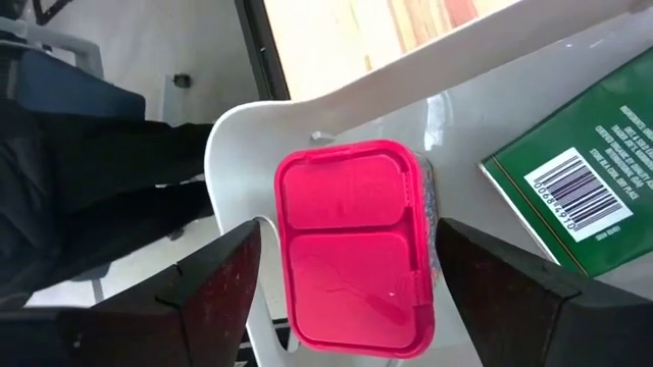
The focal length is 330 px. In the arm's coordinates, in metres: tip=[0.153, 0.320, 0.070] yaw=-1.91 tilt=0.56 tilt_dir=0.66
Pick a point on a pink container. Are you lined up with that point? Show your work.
Pink container: pixel (352, 245)
Where the gripper would land: (355, 240)
Gap right in the image ≈ 0.002 m
Gap up in the image ≈ 0.000 m
Image right, in the arm's axes = (cos(yaw), sin(yaw)) = (cos(-1.91), sin(-1.91)) = (-0.333, -0.943)
Image up, in the arm's axes = (-sin(yaw), cos(yaw)) = (0.943, -0.333)
Move = gap right · image right + gap up · image up = 0.002 · (-0.333, -0.943) + 0.000 · (0.943, -0.333) = (-0.001, -0.002) m
Target = tip + move = (0.153, 0.320) + (-0.001, -0.002) = (0.152, 0.318) m
Length of the move = √((-0.001)² + (-0.002)²) = 0.002 m
Lined up (within 0.02 m)? 0.002 < 0.02, so yes
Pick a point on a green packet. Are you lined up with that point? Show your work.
Green packet: pixel (582, 164)
Where the gripper would land: (355, 240)
Gap right in the image ≈ 0.068 m
Gap up in the image ≈ 0.025 m
Image right, in the arm's axes = (cos(yaw), sin(yaw)) = (cos(-1.91), sin(-1.91)) = (-0.333, -0.943)
Image up, in the arm's axes = (-sin(yaw), cos(yaw)) = (0.943, -0.333)
Move = gap right · image right + gap up · image up = 0.068 · (-0.333, -0.943) + 0.025 · (0.943, -0.333) = (0.001, -0.072) m
Target = tip + move = (0.153, 0.320) + (0.001, -0.072) = (0.154, 0.248) m
Length of the move = √(0.001² + (-0.072)²) = 0.072 m
Lined up (within 0.02 m)? 0.072 ≥ 0.02, so no
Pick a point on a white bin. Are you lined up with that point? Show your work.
White bin: pixel (337, 93)
Where the gripper would land: (355, 240)
Gap right in the image ≈ -0.018 m
Gap up in the image ≈ 0.053 m
Image right, in the arm's axes = (cos(yaw), sin(yaw)) = (cos(-1.91), sin(-1.91)) = (-0.333, -0.943)
Image up, in the arm's axes = (-sin(yaw), cos(yaw)) = (0.943, -0.333)
Move = gap right · image right + gap up · image up = -0.018 · (-0.333, -0.943) + 0.053 · (0.943, -0.333) = (0.056, -0.001) m
Target = tip + move = (0.153, 0.320) + (0.056, -0.001) = (0.209, 0.319) m
Length of the move = √(0.056² + (-0.001)²) = 0.056 m
Lined up (within 0.02 m)? 0.056 ≥ 0.02, so no
